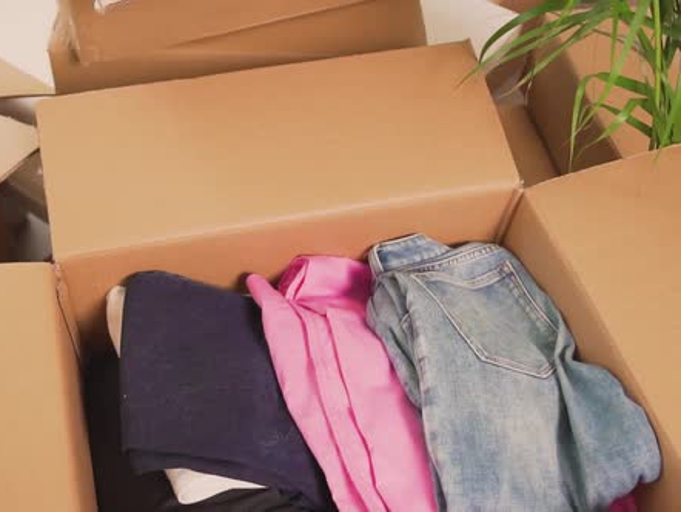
The maximum extent of the denim pocket at 496,318 is roughly 16 centimetres.
